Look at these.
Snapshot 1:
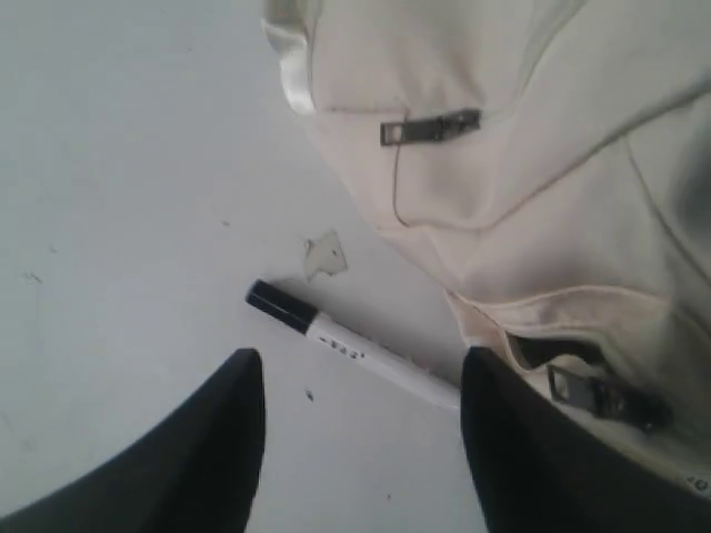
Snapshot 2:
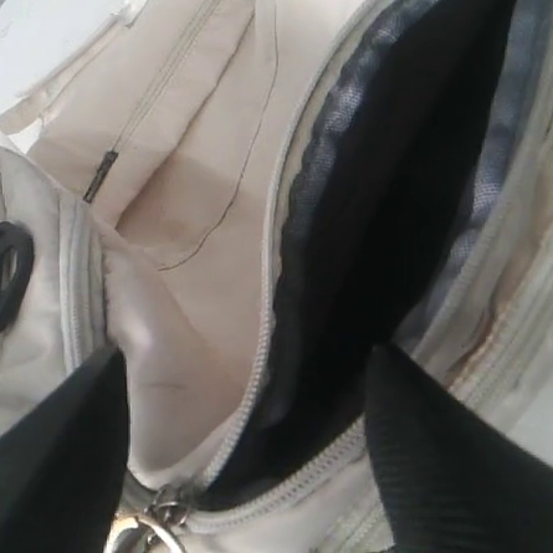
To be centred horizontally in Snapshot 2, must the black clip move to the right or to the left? Right.
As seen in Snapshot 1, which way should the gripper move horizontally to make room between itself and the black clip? Left.
